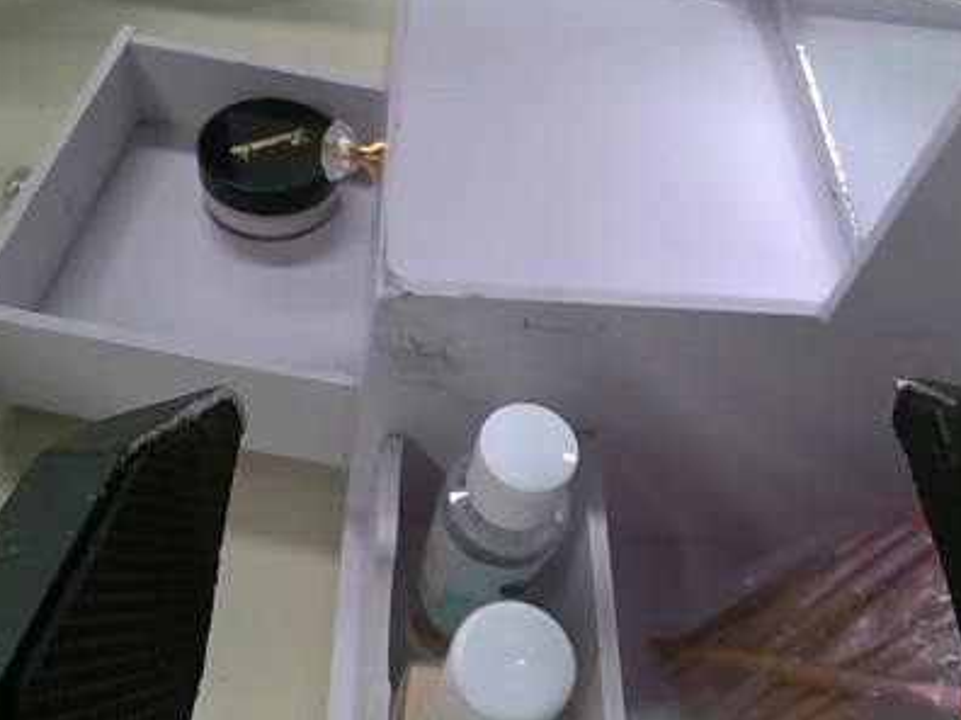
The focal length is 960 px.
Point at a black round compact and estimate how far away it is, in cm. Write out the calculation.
Position in the image: (260, 144)
Edge pixels: (268, 100), (268, 238)
Size in the image = 238 − 100 = 138 px
Physical size ≈ 5.6 cm
Distance = focal length × physical size ÷ size in the image = 960 × 5.6 ÷ 138 = 39.0 cm
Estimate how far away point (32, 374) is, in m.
0.305
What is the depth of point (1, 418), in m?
0.320
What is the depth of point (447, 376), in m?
0.249
